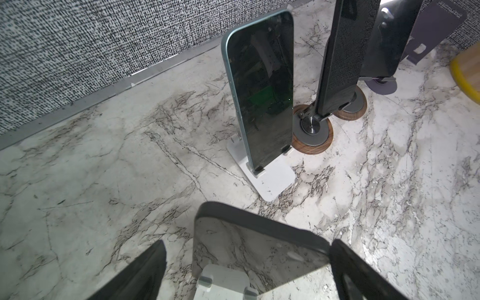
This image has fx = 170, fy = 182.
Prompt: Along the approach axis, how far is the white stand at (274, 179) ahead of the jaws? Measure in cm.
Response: approx. 16 cm

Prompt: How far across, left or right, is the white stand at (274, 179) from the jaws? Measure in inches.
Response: 2 in right

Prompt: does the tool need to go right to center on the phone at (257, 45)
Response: yes

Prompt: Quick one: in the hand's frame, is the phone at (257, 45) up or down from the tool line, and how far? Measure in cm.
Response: 10 cm up

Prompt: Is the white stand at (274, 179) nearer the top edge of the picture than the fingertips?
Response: yes

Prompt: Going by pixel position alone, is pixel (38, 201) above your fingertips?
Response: yes

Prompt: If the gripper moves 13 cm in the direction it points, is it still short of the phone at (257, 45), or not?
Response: no

